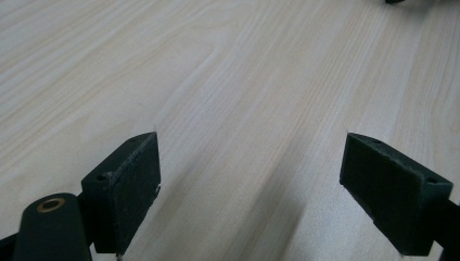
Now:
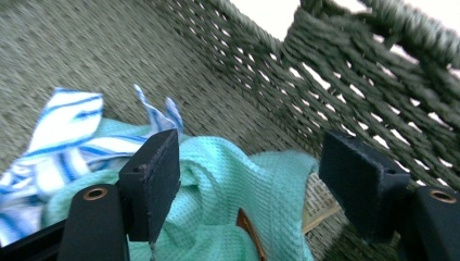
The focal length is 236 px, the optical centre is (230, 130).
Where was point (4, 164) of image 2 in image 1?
out of view
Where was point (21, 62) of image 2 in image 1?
out of view
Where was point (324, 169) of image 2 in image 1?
on the gripper
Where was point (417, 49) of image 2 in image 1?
moved
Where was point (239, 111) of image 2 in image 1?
out of view
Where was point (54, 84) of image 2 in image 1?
out of view
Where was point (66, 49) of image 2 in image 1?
out of view
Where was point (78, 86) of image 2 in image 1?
out of view
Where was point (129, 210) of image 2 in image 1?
on the gripper
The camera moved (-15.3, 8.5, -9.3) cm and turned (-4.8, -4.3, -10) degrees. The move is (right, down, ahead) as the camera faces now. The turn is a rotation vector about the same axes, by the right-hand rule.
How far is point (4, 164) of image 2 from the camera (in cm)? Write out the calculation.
Same point in image 1: out of view, so can't triangulate
Depth by eye ~ 15.2 cm
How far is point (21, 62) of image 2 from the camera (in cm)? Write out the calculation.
Same point in image 1: out of view, so can't triangulate
Depth by eye ~ 17.7 cm
